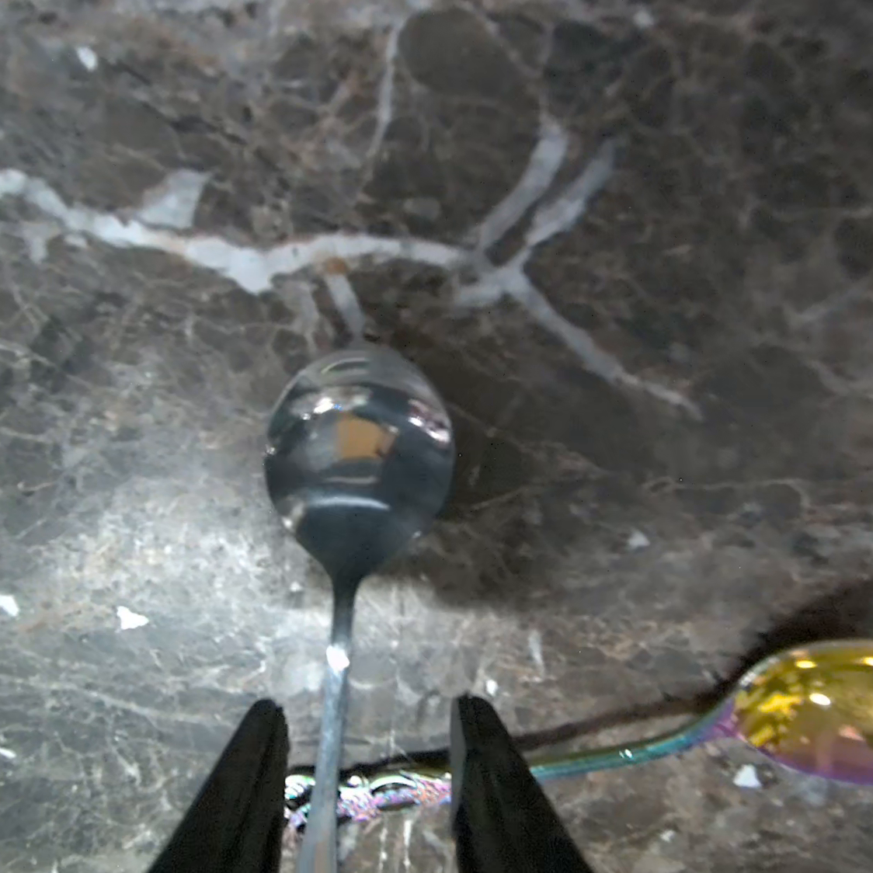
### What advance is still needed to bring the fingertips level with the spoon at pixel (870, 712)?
0.8 cm.

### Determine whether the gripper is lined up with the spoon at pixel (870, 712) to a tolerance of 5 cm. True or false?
False.

